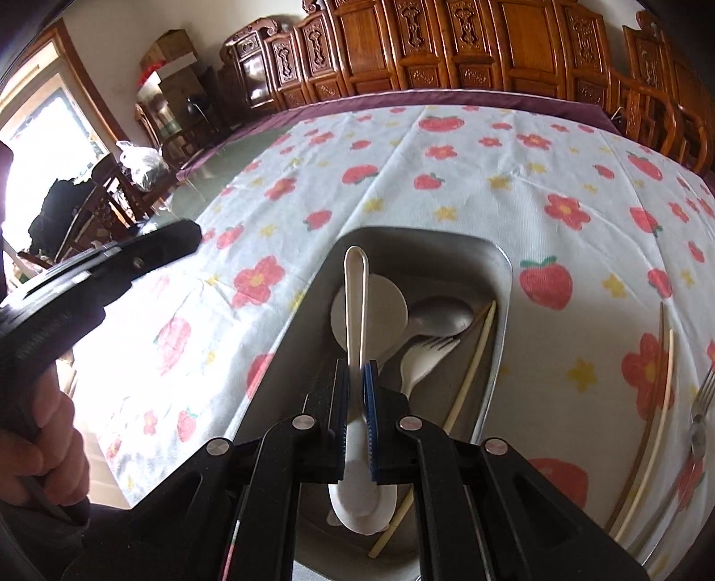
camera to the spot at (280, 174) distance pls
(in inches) 16.6 inches
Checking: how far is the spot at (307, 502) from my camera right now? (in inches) 5.8 inches
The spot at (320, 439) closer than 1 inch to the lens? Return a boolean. False
